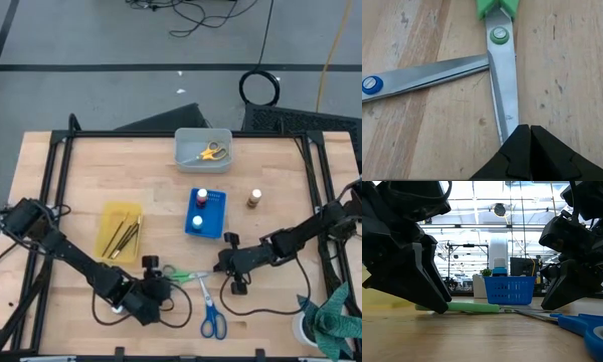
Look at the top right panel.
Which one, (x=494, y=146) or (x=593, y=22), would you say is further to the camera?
(x=593, y=22)

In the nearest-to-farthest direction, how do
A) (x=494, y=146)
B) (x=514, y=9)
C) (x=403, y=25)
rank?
1. (x=494, y=146)
2. (x=514, y=9)
3. (x=403, y=25)

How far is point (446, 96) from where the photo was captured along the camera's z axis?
0.13 m

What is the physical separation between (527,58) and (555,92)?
2.7 centimetres

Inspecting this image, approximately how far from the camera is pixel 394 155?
123mm

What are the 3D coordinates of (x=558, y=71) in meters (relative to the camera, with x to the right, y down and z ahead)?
(0.045, -0.011, 0.128)

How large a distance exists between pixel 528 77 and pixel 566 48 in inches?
1.22

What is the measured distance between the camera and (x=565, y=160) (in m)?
0.07

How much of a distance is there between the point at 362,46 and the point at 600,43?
154 mm

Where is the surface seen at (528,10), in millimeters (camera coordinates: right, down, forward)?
(31, -54, 150)

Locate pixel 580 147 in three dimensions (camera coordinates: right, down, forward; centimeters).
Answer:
(4.9, 2.9, 10.7)

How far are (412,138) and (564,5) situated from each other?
0.13m

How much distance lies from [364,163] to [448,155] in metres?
0.04

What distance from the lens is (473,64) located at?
0.13 m

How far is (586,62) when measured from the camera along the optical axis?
128mm

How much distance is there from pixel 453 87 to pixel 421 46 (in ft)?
0.13

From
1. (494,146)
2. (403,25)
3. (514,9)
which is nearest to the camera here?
(494,146)

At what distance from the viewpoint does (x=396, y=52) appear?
0.495ft

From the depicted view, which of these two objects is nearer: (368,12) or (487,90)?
(487,90)

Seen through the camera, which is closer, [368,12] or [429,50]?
[429,50]

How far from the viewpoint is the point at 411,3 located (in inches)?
6.56

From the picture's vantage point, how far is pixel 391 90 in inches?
5.14

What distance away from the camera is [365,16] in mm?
167
